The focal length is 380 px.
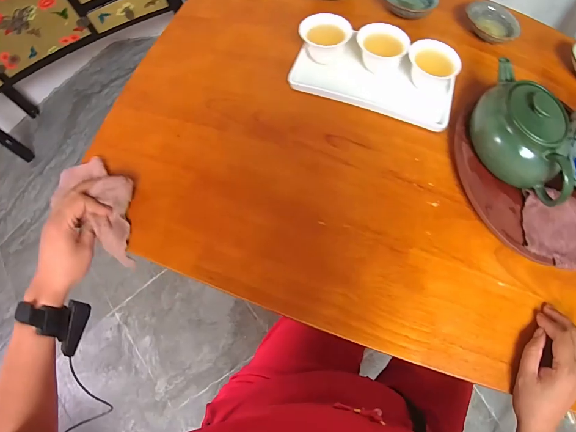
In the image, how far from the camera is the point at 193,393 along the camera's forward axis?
3.379ft

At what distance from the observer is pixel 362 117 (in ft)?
1.510

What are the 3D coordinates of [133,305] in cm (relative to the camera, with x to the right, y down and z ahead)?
(-50.6, 29.0, 113.8)

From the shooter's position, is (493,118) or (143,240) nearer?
(493,118)

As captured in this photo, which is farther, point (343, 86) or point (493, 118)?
point (343, 86)

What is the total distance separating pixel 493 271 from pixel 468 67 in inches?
11.55

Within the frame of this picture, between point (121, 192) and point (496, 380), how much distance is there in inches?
19.10

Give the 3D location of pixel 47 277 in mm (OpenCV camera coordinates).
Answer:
(-264, 63, 349)

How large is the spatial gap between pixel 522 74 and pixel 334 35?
1.001 ft

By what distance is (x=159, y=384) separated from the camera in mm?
1059

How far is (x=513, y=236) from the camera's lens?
370 mm

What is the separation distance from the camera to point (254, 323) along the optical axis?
110.6 cm

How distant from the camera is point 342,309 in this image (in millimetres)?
383

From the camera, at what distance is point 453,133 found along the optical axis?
416mm

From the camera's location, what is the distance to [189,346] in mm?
1082

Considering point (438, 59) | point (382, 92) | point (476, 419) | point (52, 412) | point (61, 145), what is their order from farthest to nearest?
point (61, 145), point (476, 419), point (382, 92), point (438, 59), point (52, 412)

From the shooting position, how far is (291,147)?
0.447 metres

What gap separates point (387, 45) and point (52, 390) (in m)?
0.572

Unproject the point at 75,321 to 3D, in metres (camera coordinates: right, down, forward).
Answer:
(-0.254, 0.123, 0.385)

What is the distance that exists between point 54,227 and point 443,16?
631mm

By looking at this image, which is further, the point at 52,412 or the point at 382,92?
the point at 382,92

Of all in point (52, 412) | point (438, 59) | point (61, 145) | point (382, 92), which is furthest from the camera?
point (61, 145)

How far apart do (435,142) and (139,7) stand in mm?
916
